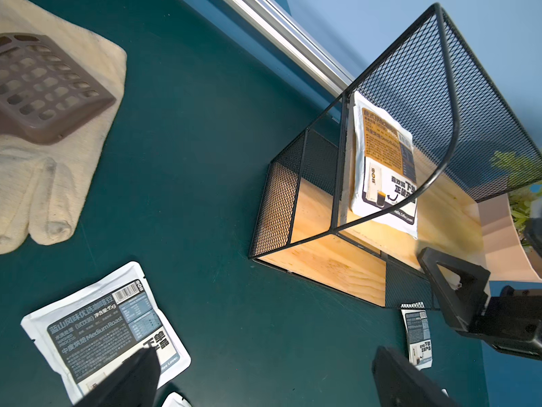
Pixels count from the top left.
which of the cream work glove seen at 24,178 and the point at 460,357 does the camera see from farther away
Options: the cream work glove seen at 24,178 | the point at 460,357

the point at 460,357

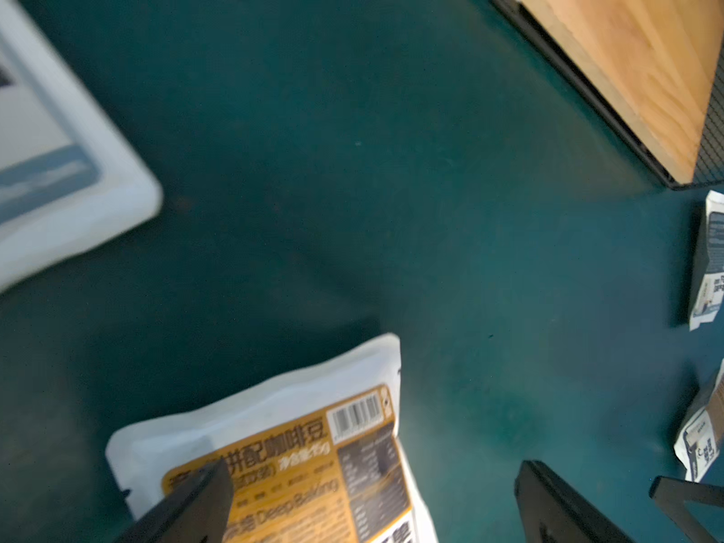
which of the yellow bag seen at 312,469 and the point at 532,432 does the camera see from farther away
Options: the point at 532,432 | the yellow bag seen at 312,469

the point at 532,432

